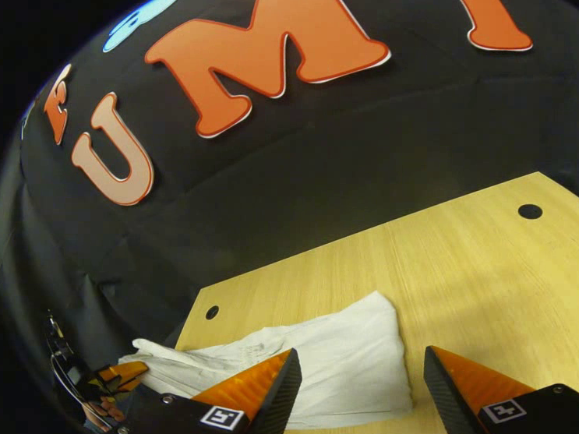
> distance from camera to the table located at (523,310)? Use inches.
Estimated at 7.7 inches.
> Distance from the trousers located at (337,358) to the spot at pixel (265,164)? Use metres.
Roughly 0.396 metres.
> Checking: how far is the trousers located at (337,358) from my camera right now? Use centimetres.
The depth is 29.5 centimetres.
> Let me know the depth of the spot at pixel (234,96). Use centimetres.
38.3 centimetres from the camera.
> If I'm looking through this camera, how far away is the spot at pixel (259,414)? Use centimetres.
I'd say 7.2 centimetres.
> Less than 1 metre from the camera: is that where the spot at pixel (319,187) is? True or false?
true
